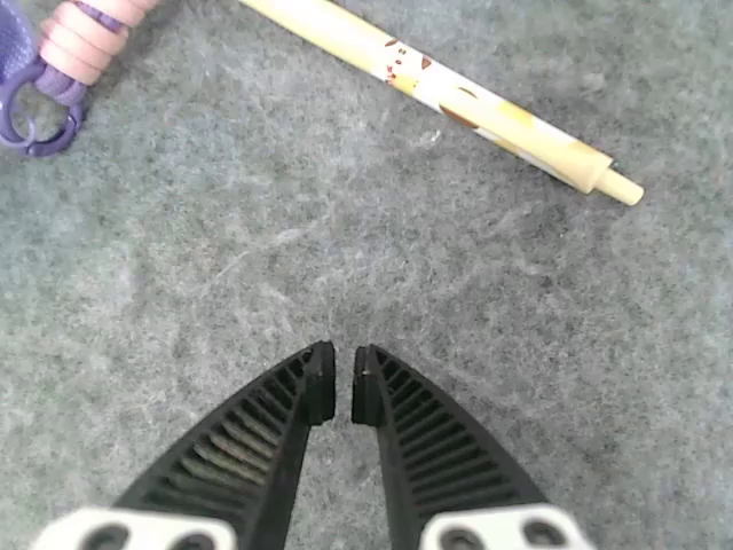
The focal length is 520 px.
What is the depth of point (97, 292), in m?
0.14
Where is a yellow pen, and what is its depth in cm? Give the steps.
Pixel: (447, 97)
Endpoints: (435, 109), (455, 72)
Size in pixels = √((455 − 435)² + (109 − 72)²) = 42 px
Physical size ≈ 1.1 cm
Distance from the camera = focal length × physical size ÷ size in pixels = 520 × 1.1 ÷ 42 = 13.6 cm
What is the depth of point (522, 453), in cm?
13.3
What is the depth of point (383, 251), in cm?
13.9
